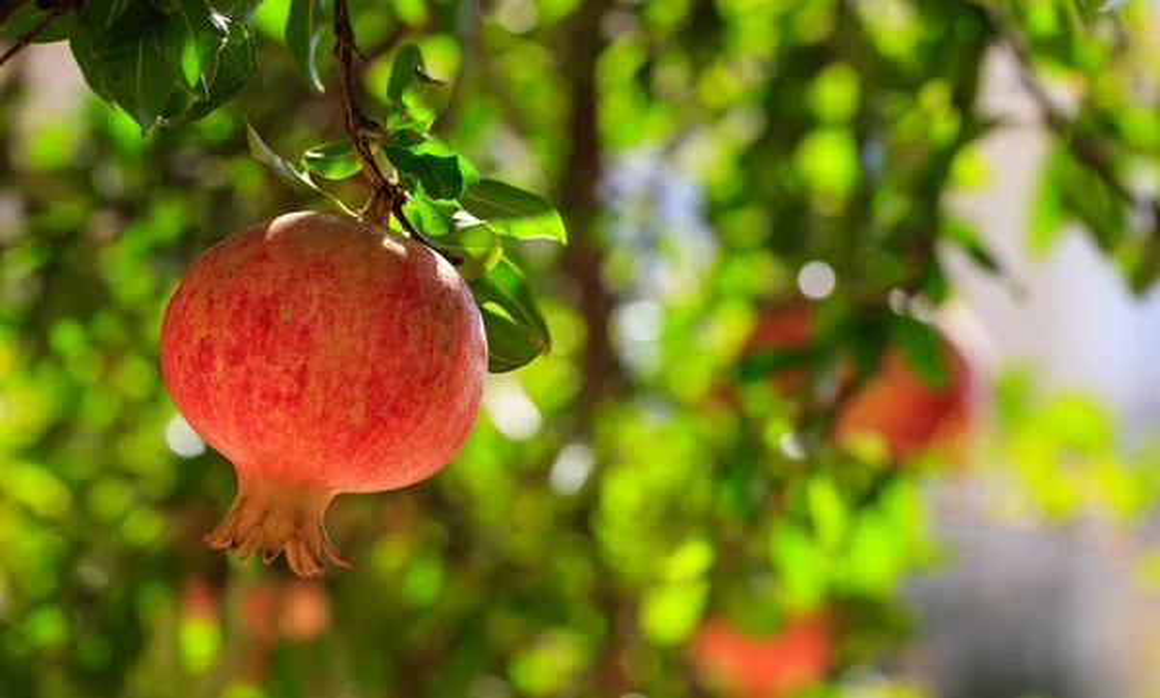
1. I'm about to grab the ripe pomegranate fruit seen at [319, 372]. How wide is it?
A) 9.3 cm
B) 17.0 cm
A
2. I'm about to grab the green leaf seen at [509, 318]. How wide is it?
1.7 cm
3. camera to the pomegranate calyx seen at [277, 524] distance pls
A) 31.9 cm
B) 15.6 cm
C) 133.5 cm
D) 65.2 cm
D
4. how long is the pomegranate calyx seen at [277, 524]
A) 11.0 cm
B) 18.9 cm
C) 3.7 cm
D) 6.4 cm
C
